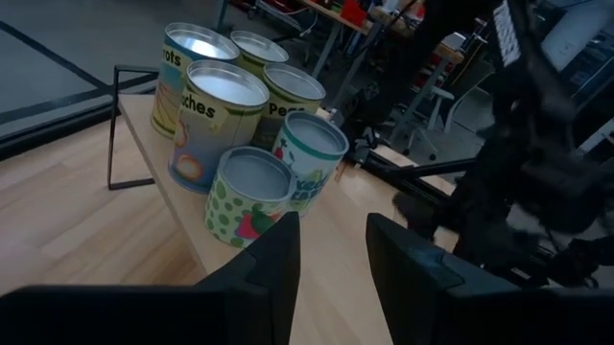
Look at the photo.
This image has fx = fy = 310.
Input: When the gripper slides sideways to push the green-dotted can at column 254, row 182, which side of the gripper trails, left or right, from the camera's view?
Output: Right
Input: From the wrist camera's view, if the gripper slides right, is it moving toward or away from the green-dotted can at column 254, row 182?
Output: Away from
